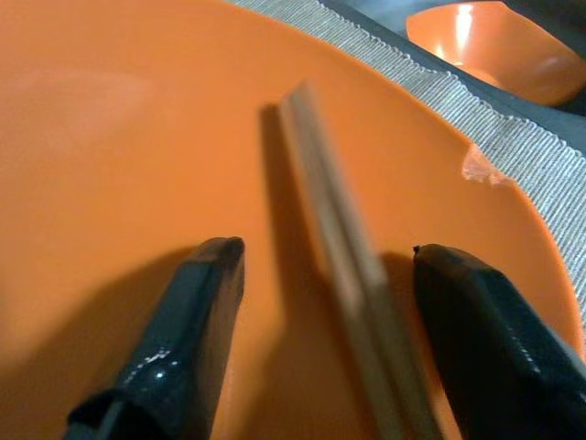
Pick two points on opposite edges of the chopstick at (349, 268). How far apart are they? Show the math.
Physical span ~ 1.4 cm
Edges: (331, 274), (378, 259)
Apparent span = sqrt((378 - 331)**2 + (274 - 259)**2) = 49 px
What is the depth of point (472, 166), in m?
0.123
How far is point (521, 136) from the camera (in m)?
0.152
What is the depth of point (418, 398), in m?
0.084
